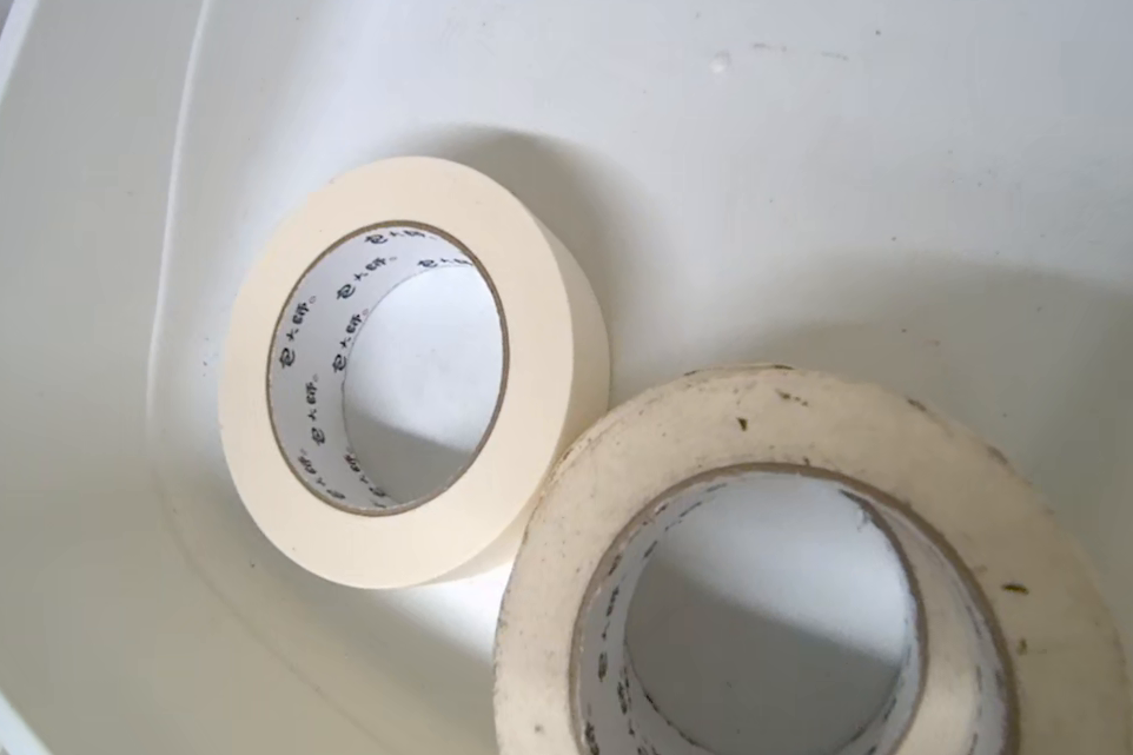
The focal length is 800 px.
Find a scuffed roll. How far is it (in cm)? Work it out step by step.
Position in the image: (810, 419)
Edge pixels: (495, 671), (1130, 732)
Apparent size = sqrt((1130 - 495)**2 + (732 - 671)**2) = 638 px
Actual size ~ 11.2 cm
Distance from the camera = focal length * actual size / apparent size = 800 * 11.2 / 638 = 14.0 cm
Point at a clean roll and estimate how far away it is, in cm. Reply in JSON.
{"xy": [419, 192], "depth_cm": 23.0}
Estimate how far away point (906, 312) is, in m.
0.22
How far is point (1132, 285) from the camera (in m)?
0.20
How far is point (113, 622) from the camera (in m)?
0.23
